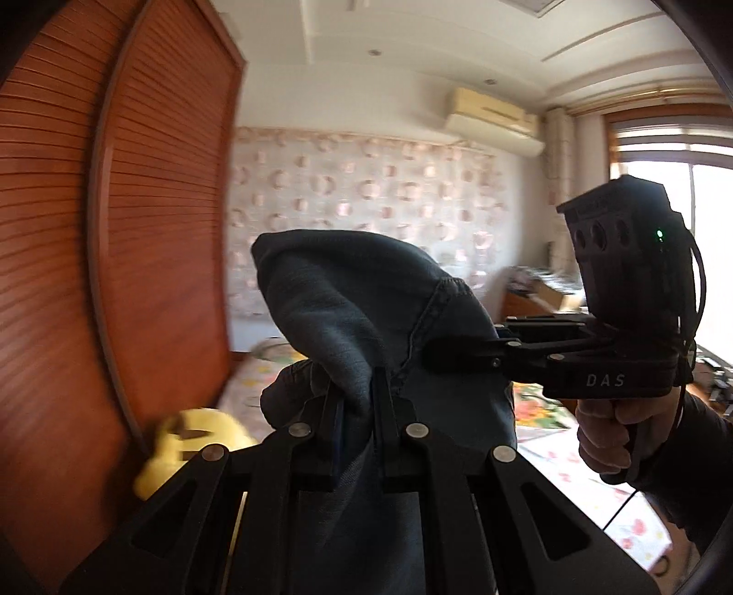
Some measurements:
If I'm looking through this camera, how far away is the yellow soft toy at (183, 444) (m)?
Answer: 0.486 metres
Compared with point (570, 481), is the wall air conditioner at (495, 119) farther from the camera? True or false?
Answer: True
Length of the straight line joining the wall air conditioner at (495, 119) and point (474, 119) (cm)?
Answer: 24.9 centimetres
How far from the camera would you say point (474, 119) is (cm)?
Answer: 163.9 centimetres
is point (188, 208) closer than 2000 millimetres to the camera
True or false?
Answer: True
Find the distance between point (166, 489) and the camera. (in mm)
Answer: 49 millimetres
